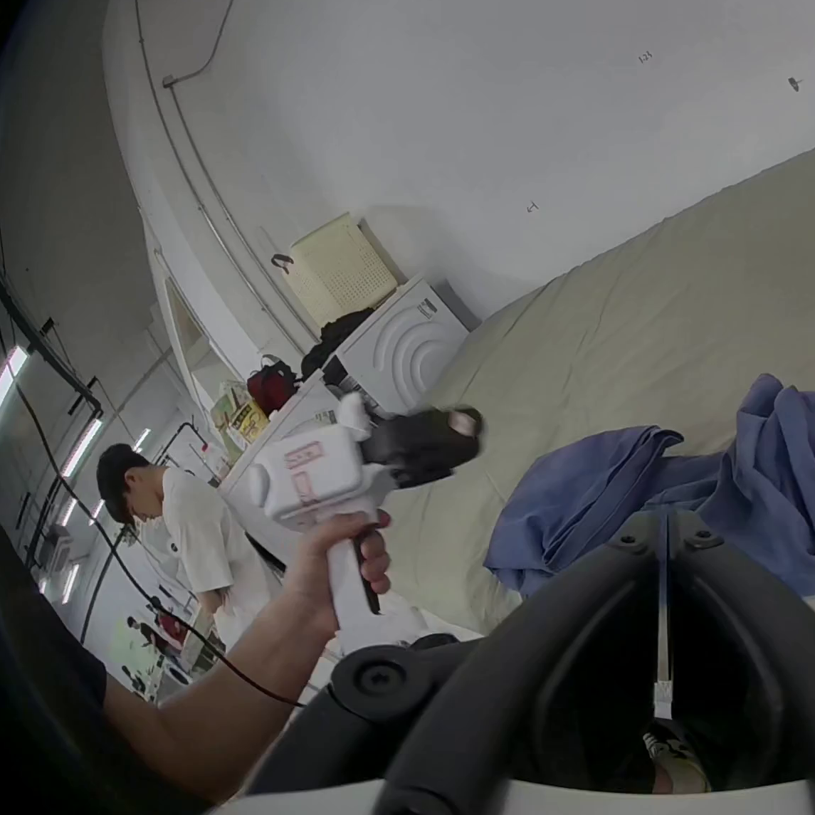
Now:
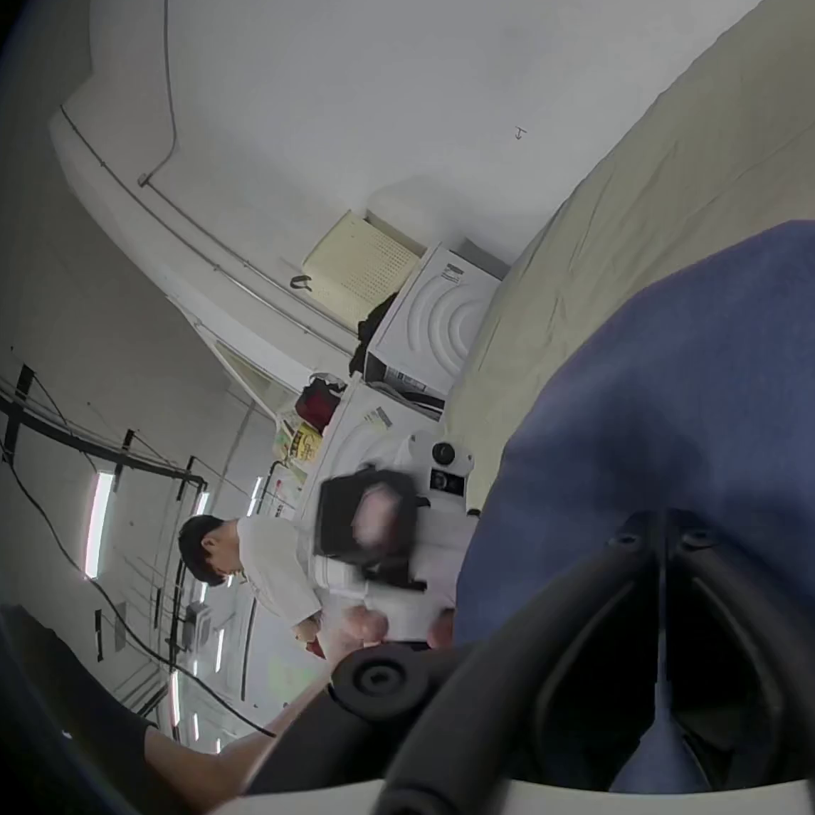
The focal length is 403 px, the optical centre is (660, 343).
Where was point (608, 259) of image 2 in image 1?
[629, 355]
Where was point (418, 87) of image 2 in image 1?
[458, 131]
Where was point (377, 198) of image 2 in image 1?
[376, 212]
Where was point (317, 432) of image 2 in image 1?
[263, 412]
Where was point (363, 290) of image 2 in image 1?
[339, 293]
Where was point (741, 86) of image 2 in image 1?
[746, 258]
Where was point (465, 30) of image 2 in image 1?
[521, 101]
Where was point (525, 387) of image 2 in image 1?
[540, 431]
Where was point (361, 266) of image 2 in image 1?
[344, 270]
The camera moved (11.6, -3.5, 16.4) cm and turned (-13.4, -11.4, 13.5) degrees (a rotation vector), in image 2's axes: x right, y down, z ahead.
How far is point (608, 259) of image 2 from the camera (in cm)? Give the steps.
In image 1: (629, 355)
Lens distortion: small
With the camera's turn undone = (629, 355) rotated by (13.4, 11.4, -13.5) degrees = (702, 258)
Disparity in x = 702 - 608 = 94 px
Pixels from centre = 702 - 660 = 42 px
Depth = (focal length * move right - pixels from centre * move ahead) / disparity = (403 * 11.6 - 42 * 16.4) / 94 = (4674.8 - 688.8) / 94 = 3986 / 94 = 42.4 cm
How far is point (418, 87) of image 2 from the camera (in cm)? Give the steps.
In image 1: (458, 131)
Lens distortion: too large to triangulate
Depth by eye ~ 101.3 cm
